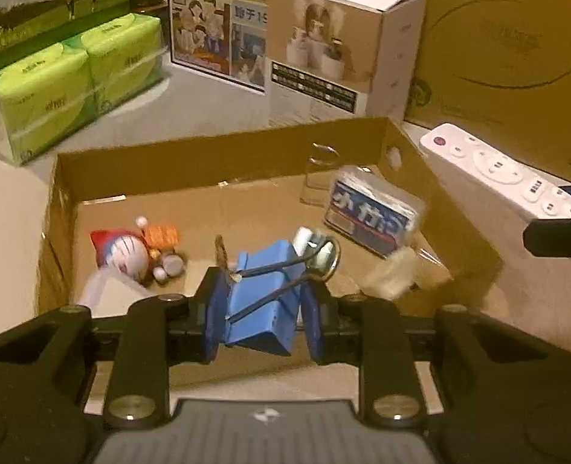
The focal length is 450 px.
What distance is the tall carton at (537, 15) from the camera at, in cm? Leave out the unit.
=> 40.3
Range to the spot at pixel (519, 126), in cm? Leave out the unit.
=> 49.9
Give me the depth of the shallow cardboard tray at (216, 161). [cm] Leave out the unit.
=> 43.0
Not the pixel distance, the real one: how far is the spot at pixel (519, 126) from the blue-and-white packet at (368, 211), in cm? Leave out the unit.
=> 27.3
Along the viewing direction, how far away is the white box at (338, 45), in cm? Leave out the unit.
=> 41.4
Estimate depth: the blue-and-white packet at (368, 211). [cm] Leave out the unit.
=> 38.3
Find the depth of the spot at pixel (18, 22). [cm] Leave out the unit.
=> 41.5
